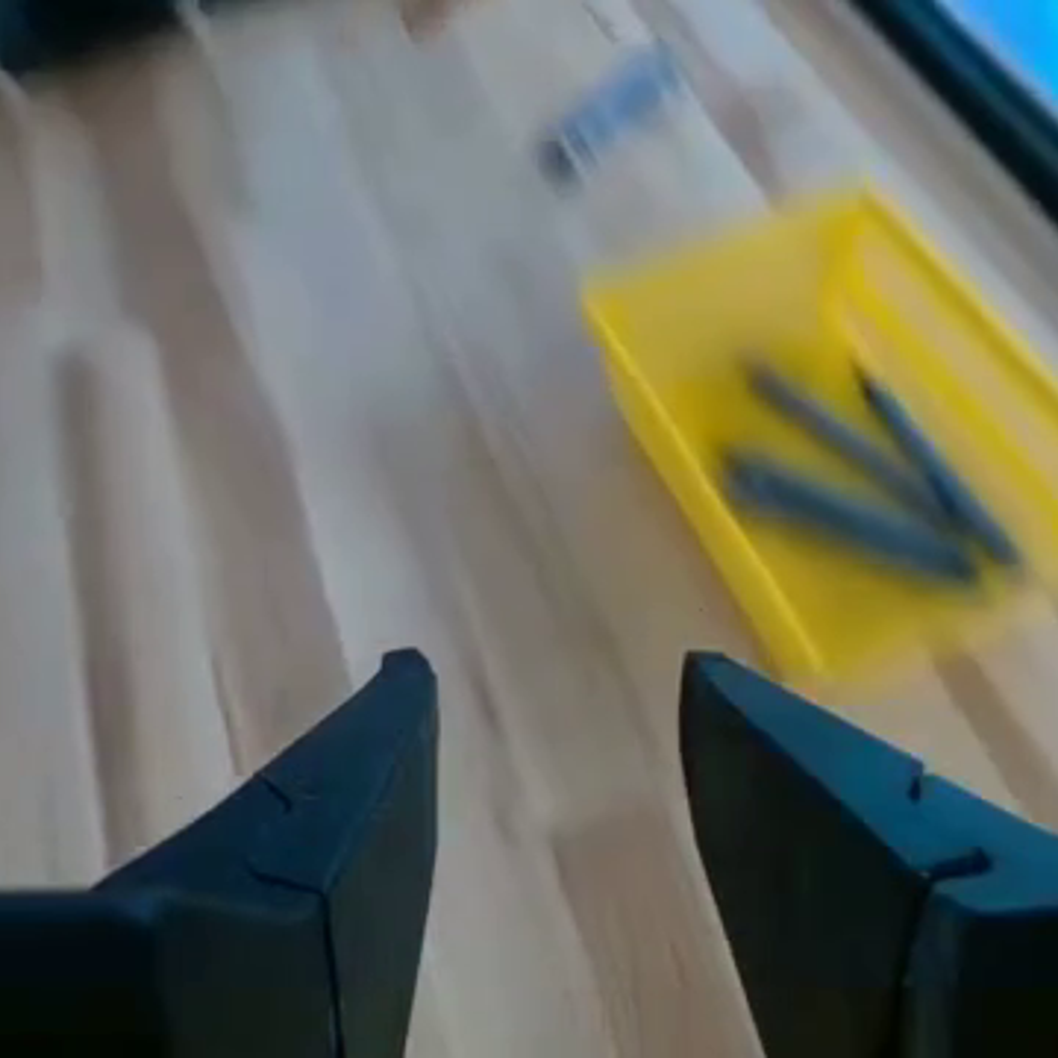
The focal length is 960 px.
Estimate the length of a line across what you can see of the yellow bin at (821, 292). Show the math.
Physical span ≈ 15.4 cm
Edges: (752, 220), (994, 620)
Span in the image = √((994 - 752)² + (620 - 220)²) = 468 px
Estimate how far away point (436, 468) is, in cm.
35.5
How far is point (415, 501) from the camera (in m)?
0.350
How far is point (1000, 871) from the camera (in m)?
0.060
